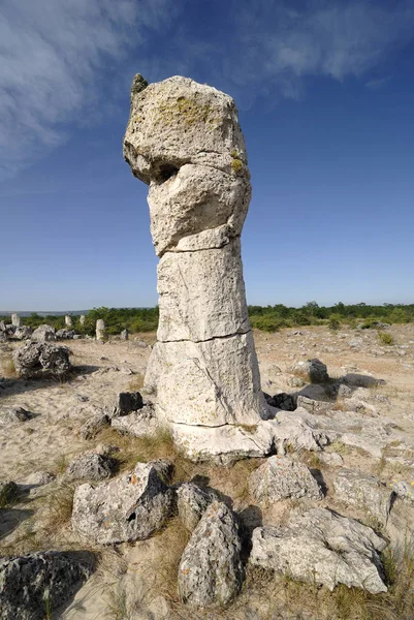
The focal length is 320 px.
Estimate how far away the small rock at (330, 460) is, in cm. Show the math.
Edges: (318, 458), (343, 459)
Real span ≈ 33.1 cm
Span in the image = √((343 − 318)² + (459 − 458)²) = 25 px
Depth = focal length × real span ÷ span in the image = 320 × 33.1 ÷ 25 = 423.7 cm
